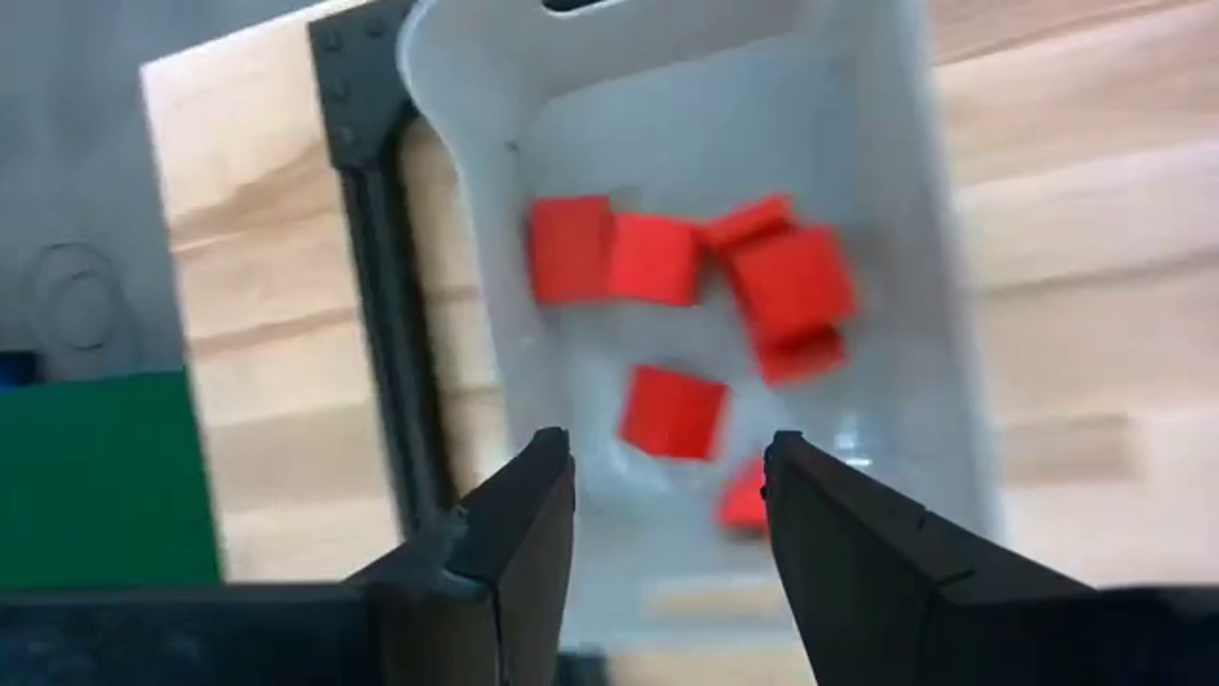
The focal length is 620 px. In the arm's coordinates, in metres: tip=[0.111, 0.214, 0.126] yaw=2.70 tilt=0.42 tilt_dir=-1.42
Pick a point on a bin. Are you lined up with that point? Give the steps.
Bin: at (688, 105)
Spot straight below the gripper: (725, 398)
Gap right in the image ≈ -0.014 m
Gap up in the image ≈ 0.114 m
Image right, in the arm's axes = (cos(yaw), sin(yaw)) = (cos(2.70), sin(2.70)) = (-0.904, 0.427)
Image up, in the arm's axes = (-sin(yaw), cos(yaw)) = (-0.427, -0.904)
Move = gap right * image right + gap up * image up = -0.014 * (-0.904, 0.427) + 0.114 * (-0.427, -0.904) = (-0.036, -0.109) m
New position = tip + move = (0.111, 0.214) + (-0.036, -0.109) = (0.075, 0.105) m
Distance to move = sqrt((-0.036)^2 + (-0.109)^2) = 0.115 m
Lined up (within 0.02 m)? 0.115 >= 0.02, so no
